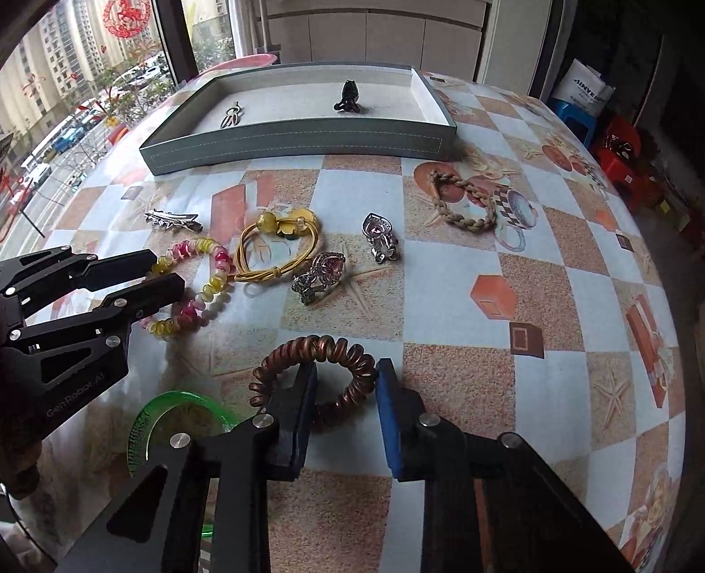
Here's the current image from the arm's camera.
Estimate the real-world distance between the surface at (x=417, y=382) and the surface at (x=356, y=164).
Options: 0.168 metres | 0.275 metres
0.168 metres
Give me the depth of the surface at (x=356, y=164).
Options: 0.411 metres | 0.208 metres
0.208 metres
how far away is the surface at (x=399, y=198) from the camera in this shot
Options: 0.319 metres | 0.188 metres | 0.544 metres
0.188 metres
